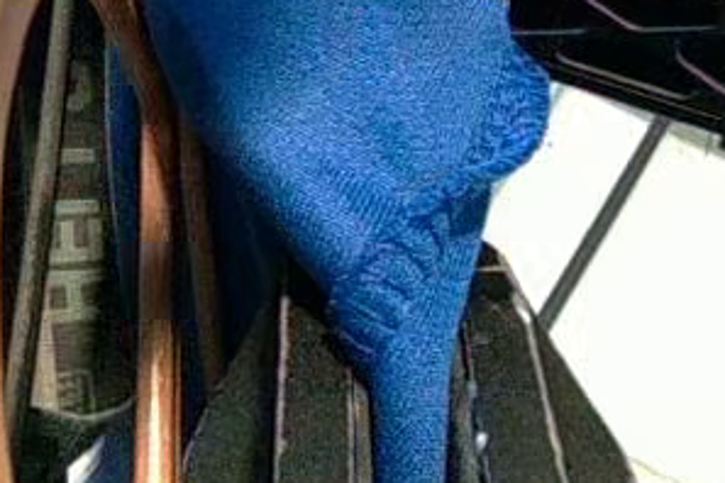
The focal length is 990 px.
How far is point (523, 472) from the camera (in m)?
0.069
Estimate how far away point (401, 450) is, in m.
0.072
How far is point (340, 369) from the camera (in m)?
0.075
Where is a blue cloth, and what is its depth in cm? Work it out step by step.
Position in the image: (328, 15)
Endpoints: (205, 141), (514, 41)
Span in pixels = sqrt((514 - 205)^2 + (141 - 41)^2) = 325 px
True span: about 2.9 cm
Distance from the camera = focal length * true span / span in pixels = 990 * 2.9 / 325 = 8.8 cm
